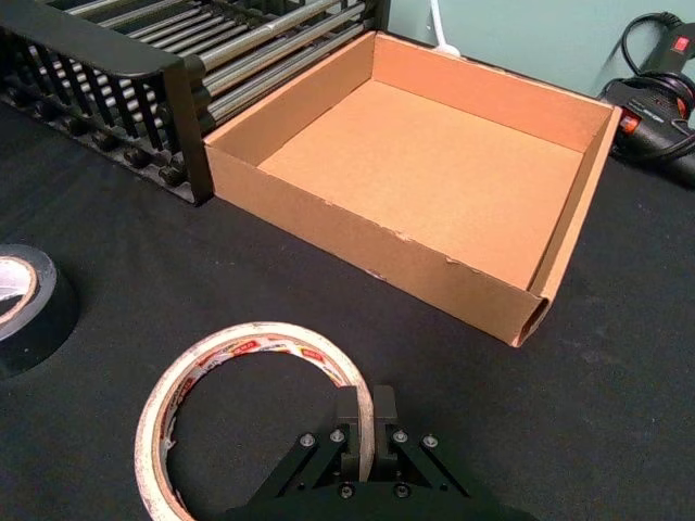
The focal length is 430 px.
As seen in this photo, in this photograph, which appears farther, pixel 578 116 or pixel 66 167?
pixel 578 116

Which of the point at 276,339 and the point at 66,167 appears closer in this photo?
the point at 276,339

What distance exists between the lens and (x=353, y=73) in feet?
1.15

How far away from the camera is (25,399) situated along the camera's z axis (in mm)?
180

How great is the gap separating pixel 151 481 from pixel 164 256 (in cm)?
11.8

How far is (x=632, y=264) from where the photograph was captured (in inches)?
9.83

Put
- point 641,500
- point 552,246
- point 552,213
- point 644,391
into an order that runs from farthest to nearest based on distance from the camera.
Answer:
1. point 552,213
2. point 552,246
3. point 644,391
4. point 641,500

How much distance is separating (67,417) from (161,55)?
16.8 centimetres

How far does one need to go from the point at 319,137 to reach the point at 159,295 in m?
0.17

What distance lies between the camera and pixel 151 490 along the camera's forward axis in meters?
0.16

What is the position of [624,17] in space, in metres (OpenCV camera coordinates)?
(0.224, -0.203, 0.346)

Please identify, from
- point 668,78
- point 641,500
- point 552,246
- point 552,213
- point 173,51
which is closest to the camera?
point 641,500

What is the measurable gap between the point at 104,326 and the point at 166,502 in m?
0.09

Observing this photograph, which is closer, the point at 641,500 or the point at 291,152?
the point at 641,500

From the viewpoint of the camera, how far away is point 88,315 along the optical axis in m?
0.21

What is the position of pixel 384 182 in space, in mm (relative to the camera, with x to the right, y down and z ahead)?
(23, -56, 286)

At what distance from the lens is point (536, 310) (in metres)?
0.18

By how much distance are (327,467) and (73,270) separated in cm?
17.5

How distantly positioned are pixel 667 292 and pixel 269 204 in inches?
9.01

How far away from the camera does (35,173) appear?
0.902 ft

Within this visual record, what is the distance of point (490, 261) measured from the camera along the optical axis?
245mm

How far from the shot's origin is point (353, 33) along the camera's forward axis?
0.34 meters

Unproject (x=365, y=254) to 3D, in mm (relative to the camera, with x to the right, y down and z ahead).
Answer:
(8, -6, 226)
